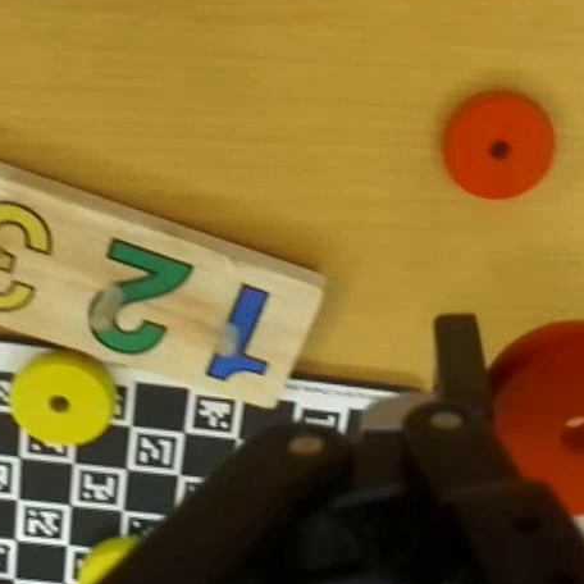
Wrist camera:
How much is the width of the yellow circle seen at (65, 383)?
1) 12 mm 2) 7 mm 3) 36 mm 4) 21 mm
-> 3
